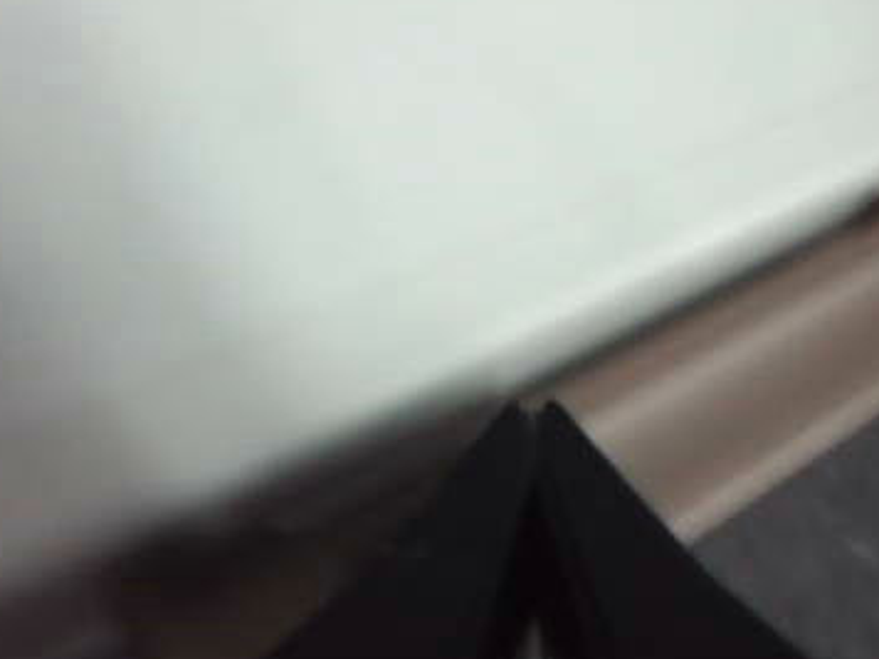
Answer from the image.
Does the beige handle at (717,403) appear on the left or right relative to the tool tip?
right
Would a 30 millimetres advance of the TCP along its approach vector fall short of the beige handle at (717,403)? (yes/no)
no
